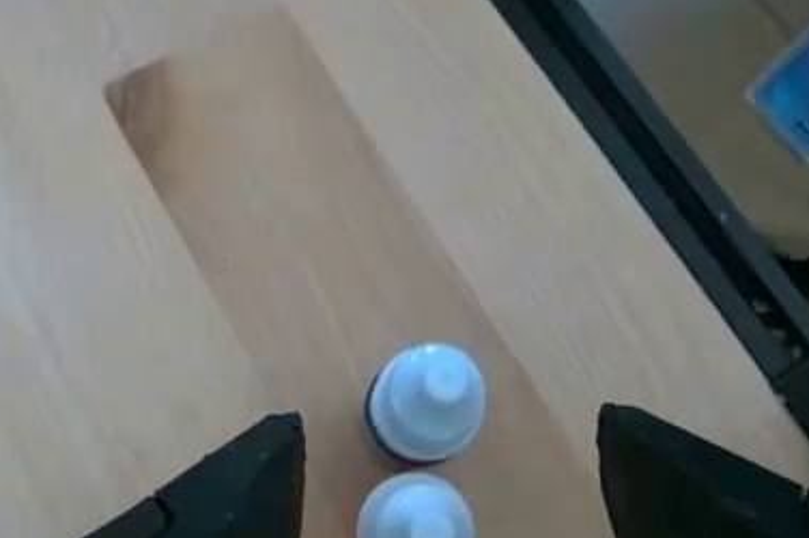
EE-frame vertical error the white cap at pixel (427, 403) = 0.3 inches up.
